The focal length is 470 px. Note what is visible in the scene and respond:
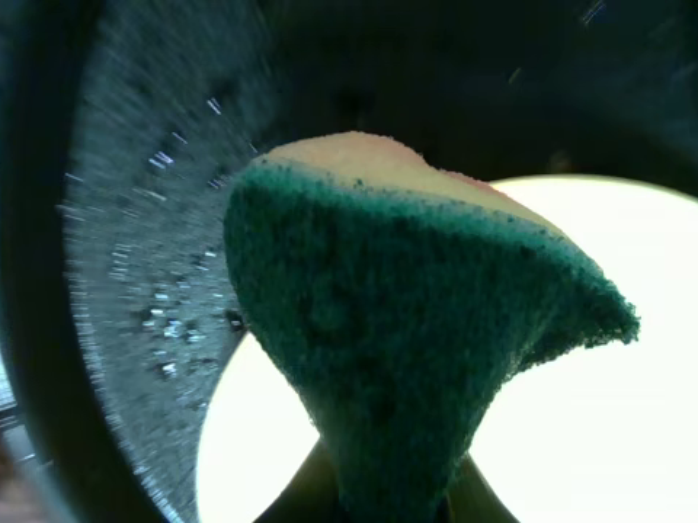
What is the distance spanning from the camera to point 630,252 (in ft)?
0.442

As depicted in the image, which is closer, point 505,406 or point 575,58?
point 575,58

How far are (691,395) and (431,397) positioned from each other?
13.4cm

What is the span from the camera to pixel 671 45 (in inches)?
4.59

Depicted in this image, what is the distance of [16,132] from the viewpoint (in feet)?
0.415

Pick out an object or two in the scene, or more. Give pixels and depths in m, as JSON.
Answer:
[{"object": "black tray", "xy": [138, 291], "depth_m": 0.140}, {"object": "green sponge", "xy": [400, 320], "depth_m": 0.065}]

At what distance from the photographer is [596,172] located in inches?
5.00

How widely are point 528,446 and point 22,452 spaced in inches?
6.24

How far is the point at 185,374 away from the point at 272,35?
0.328 ft

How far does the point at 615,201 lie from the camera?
12.9 centimetres

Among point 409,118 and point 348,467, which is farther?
point 409,118

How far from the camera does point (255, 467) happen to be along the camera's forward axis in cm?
15.7

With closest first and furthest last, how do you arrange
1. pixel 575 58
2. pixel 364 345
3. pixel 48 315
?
pixel 364 345 < pixel 575 58 < pixel 48 315

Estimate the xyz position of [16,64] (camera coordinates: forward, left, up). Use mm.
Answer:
(123, 82, 49)

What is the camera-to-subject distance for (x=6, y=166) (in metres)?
0.128

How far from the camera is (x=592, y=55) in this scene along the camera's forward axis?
118 millimetres

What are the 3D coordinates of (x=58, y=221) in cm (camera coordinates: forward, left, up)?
(13.4, 7.8, 1.1)
